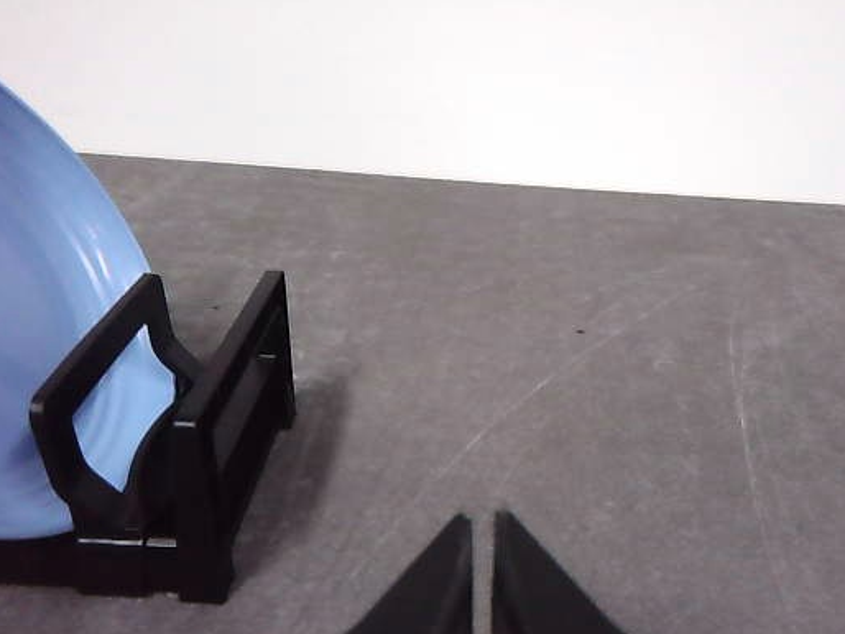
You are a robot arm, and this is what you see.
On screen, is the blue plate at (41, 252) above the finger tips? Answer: yes
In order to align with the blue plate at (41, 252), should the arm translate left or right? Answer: left
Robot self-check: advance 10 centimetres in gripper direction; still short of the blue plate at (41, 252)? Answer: yes
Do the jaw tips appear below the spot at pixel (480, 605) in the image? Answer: no
